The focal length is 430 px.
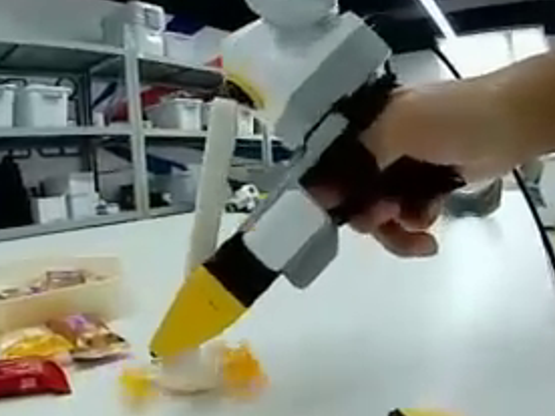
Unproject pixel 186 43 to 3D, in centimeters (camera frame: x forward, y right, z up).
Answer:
(315.7, -67.1, 131.9)

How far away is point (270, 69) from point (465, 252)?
467 millimetres

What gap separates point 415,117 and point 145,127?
2.636m

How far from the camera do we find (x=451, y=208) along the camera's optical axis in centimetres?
94.5

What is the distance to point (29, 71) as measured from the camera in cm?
242.6

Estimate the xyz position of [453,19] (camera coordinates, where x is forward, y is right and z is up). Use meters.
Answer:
(4.607, 2.307, 2.289)

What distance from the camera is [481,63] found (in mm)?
4670

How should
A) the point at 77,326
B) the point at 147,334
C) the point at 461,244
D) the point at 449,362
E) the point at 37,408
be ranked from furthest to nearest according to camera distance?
the point at 461,244 > the point at 147,334 > the point at 77,326 > the point at 449,362 > the point at 37,408

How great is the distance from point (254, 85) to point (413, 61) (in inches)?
218.21

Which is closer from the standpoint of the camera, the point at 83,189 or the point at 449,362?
the point at 449,362

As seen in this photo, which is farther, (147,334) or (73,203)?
(73,203)

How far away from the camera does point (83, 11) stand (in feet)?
9.763

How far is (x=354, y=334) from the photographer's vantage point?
297 mm

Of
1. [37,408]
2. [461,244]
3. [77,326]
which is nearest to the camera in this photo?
[37,408]

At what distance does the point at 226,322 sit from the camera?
192 mm

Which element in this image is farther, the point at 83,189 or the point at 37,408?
the point at 83,189

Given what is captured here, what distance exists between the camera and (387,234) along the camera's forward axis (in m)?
0.235

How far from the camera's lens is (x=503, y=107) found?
203mm

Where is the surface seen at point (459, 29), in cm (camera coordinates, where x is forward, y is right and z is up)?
(465.5, 239.0, 218.2)

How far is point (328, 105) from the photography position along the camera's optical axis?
20.0cm

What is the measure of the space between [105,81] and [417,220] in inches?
124.78

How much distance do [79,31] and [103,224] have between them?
67.73 inches

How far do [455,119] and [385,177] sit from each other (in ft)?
0.164
